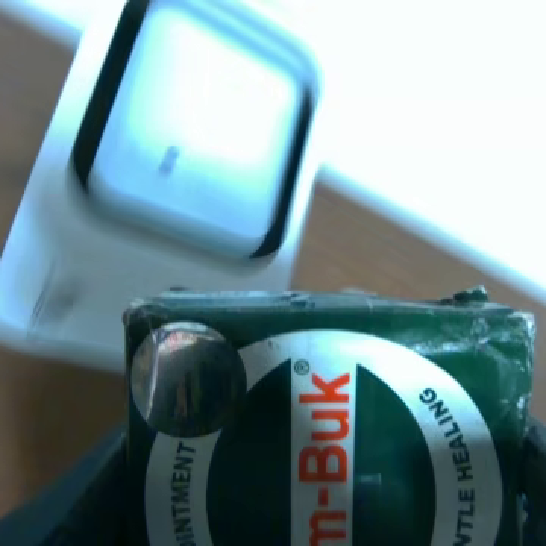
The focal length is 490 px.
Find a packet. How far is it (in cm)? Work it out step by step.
Location: (326, 419)
Endpoints: (127, 420), (526, 416)
Apparent size = √((526 - 127)² + (420 - 416)²) = 399 px
Actual size ≈ 5.8 cm
Depth = focal length × actual size / apparent size = 490 × 5.8 / 399 = 7.1 cm
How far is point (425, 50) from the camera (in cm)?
23.2
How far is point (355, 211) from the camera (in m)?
0.320
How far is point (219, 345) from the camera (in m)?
0.069
